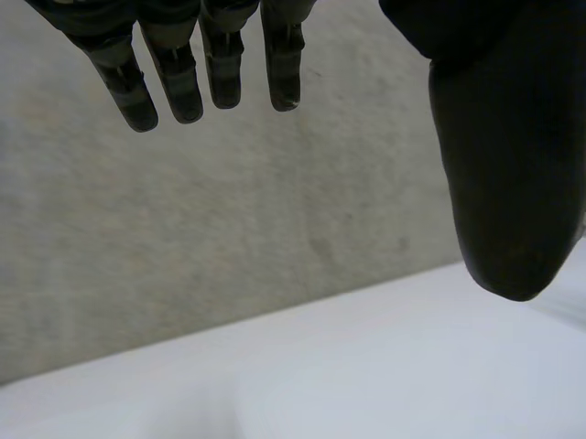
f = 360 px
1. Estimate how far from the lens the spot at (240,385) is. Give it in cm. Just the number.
49.2
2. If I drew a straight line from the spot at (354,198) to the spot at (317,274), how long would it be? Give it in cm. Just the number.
16.9
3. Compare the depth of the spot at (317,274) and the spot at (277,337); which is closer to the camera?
spot at (277,337)
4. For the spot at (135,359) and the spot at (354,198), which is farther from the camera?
spot at (354,198)
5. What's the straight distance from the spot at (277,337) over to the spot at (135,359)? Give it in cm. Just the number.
23.8
